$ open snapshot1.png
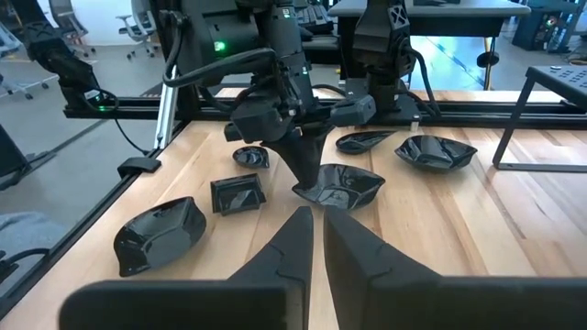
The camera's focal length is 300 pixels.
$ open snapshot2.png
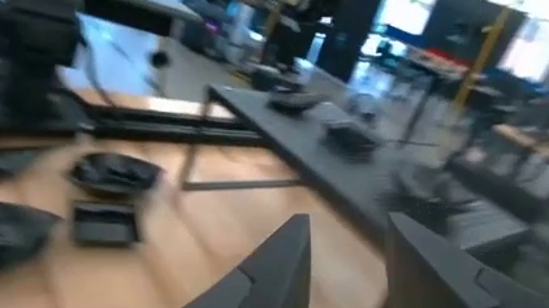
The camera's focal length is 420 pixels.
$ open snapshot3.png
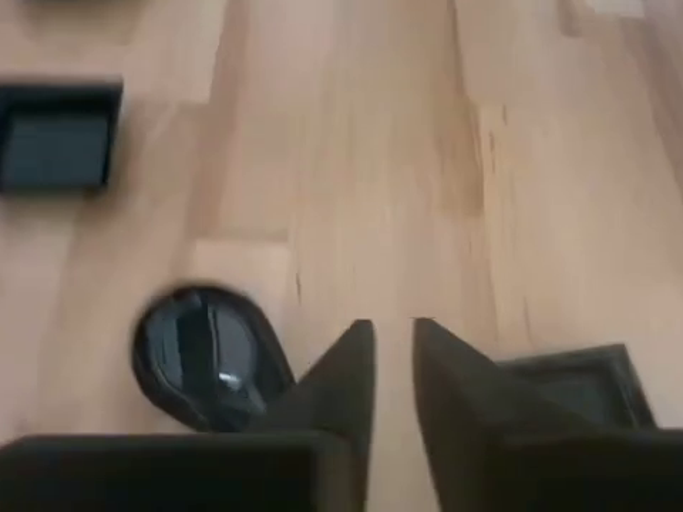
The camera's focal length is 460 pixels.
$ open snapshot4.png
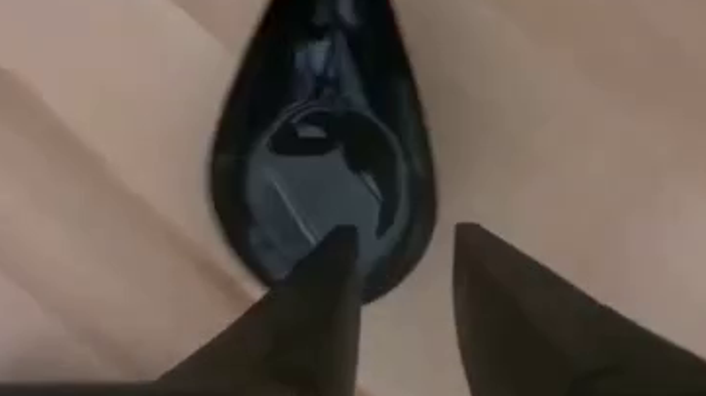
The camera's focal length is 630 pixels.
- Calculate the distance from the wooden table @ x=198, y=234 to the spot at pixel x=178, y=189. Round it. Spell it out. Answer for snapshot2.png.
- nine centimetres
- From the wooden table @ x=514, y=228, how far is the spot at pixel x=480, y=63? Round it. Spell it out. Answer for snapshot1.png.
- eighty-seven centimetres
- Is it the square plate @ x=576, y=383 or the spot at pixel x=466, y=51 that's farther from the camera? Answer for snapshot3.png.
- the spot at pixel x=466, y=51
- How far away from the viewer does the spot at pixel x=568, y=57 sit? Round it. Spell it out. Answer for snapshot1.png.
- three hundred thirty-five centimetres
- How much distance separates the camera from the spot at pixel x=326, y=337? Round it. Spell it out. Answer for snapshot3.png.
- nineteen centimetres
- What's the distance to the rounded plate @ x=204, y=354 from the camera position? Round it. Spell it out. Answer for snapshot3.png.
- seventeen centimetres
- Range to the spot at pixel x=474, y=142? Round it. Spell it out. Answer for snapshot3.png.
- twenty-four centimetres
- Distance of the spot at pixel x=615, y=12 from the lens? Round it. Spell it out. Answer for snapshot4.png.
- thirteen centimetres
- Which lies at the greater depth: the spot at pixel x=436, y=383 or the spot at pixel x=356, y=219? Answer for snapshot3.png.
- the spot at pixel x=356, y=219
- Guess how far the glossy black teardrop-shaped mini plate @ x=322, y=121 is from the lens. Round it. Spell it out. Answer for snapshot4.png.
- thirteen centimetres
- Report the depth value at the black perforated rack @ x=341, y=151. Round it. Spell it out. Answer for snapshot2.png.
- forty-four centimetres
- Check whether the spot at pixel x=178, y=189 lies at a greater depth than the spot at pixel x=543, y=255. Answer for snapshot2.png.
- no
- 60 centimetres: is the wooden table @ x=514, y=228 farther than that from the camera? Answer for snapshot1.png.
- no
